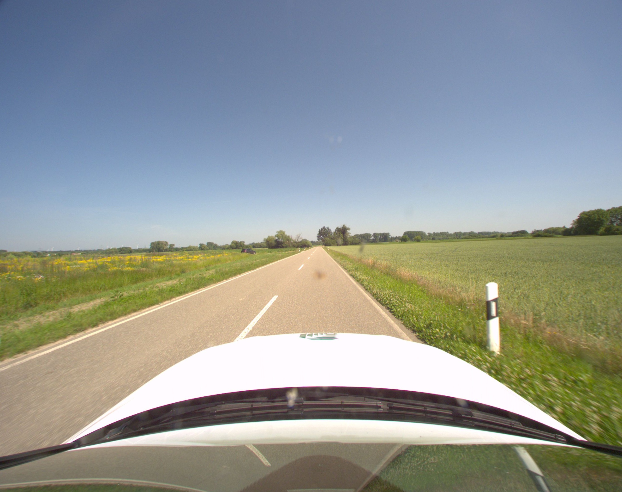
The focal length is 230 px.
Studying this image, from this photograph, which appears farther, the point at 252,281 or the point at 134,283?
the point at 134,283

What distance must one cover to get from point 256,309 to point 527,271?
12.7 metres

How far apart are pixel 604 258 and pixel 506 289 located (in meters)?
12.9

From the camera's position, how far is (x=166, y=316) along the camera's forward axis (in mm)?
5288

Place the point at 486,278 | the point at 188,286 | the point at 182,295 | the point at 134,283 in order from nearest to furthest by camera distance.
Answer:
the point at 182,295, the point at 188,286, the point at 486,278, the point at 134,283

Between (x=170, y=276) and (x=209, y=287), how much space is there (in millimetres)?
9308

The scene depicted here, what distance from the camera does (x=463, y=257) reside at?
72.2 ft

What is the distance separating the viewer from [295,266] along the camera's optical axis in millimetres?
17895

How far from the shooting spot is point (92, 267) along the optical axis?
2172 cm

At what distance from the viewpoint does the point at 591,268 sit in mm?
11786

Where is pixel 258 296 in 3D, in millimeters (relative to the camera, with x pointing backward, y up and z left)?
(-7176, -1577, 1755)

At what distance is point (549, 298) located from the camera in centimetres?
687

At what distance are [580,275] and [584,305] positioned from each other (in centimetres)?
549

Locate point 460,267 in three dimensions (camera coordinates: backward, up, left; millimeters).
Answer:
(-14092, -1372, -8784)

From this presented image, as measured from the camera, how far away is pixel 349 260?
810 inches

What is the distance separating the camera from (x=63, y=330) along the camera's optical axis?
4.22 meters

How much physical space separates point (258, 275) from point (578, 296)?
40.7 ft

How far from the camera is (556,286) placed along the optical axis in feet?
27.6

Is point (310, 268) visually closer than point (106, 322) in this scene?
No

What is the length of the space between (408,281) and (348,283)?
2.26 metres

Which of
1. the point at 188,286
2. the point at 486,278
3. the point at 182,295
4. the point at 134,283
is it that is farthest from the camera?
the point at 134,283

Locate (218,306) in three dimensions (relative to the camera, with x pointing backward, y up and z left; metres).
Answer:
(-5.99, -1.58, 2.50)

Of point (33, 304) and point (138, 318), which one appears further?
point (33, 304)
